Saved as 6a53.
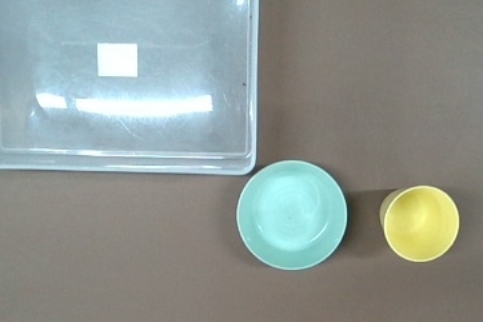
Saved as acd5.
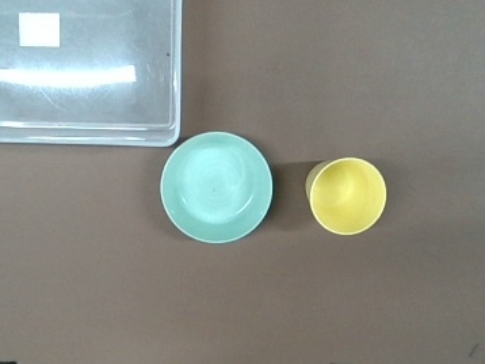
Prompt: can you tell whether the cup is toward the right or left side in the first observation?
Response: right

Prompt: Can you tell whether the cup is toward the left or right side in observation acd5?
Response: right

